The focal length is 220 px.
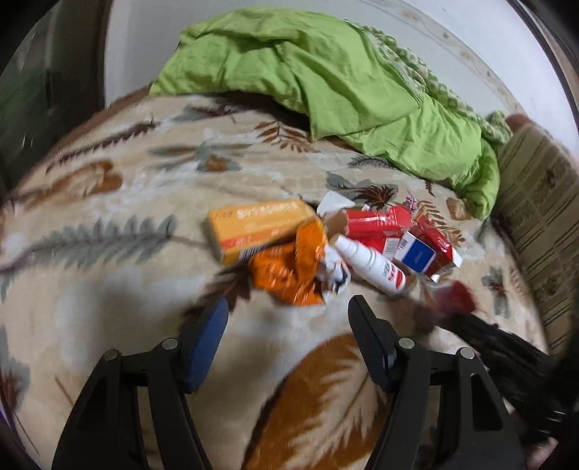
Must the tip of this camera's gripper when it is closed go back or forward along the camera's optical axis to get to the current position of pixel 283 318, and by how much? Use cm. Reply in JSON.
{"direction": "forward", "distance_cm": 4.2}

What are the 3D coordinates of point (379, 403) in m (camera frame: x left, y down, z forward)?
(-0.075, 0.134, 0.136)

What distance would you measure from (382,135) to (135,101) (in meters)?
0.63

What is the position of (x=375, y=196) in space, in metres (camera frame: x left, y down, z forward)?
(-0.143, -0.074, 0.346)

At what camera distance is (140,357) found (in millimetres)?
66

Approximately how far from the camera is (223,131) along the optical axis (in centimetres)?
35.1

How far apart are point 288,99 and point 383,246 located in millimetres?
347

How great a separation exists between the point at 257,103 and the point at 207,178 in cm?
30.9

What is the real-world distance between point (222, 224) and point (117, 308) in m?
0.12

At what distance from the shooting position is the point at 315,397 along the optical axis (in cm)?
13.3

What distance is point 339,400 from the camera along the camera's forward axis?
0.13 meters

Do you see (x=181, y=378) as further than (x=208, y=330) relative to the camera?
No

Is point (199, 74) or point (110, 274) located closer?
point (110, 274)

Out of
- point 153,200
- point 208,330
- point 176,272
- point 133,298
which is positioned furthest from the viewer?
point 153,200

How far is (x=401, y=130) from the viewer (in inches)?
18.66

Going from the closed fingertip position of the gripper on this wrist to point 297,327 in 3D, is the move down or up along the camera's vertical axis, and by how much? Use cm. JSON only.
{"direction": "down", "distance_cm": 3.5}

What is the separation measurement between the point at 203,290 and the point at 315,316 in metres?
0.10

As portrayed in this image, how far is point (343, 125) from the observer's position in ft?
1.37

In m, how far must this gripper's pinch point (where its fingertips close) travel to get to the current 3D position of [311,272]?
0.03

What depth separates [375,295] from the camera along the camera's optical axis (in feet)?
0.71

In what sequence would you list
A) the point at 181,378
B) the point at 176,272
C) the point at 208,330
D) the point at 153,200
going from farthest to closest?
the point at 153,200, the point at 176,272, the point at 208,330, the point at 181,378

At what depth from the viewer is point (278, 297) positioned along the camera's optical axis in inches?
7.25

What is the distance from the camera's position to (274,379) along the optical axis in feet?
0.45

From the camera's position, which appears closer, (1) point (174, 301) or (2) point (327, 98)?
(1) point (174, 301)

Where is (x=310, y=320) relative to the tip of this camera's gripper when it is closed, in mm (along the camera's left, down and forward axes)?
(-18, 31, 48)

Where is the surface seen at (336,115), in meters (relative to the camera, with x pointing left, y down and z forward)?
(-0.098, -0.262, 0.403)

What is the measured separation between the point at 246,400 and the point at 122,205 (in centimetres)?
22.4
